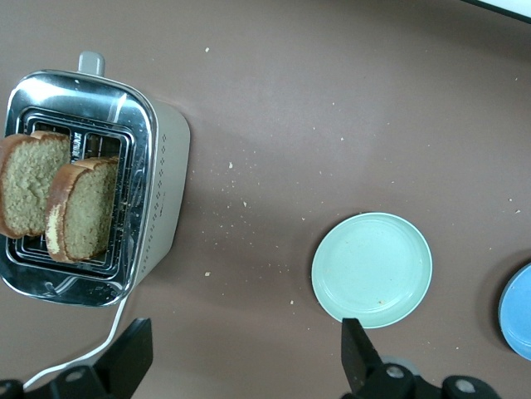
Question: Which edge of the image, left or right, is the toaster closer to than the gripper is?
Answer: left

Question: Would a rule saying the gripper must be to the left of the toaster, in the camera's view, be satisfied?
Answer: no

